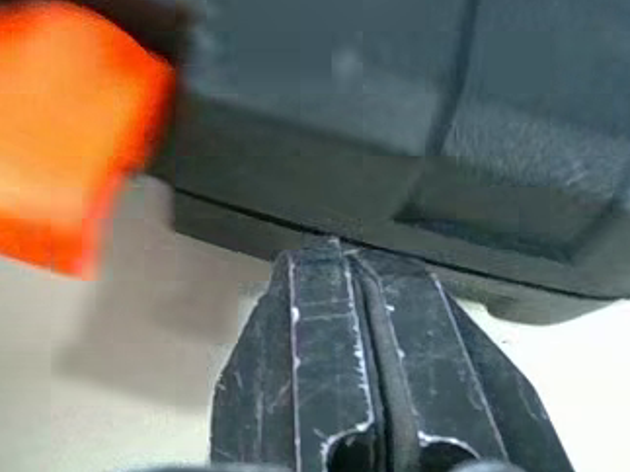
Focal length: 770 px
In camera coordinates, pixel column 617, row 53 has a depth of 105 mm.
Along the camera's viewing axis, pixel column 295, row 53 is 94 mm out.
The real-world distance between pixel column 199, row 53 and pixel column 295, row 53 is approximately 11 mm.
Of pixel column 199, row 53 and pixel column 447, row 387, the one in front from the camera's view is pixel column 447, row 387.
